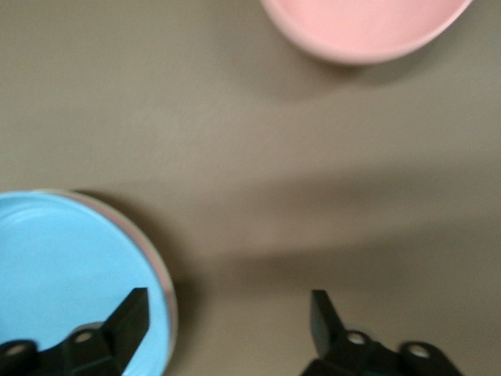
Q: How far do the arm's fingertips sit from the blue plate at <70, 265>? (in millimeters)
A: 169 mm
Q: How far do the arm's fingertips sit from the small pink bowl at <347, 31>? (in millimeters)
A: 196 mm
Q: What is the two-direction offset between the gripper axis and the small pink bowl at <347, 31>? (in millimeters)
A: 79 mm to the right, 165 mm up
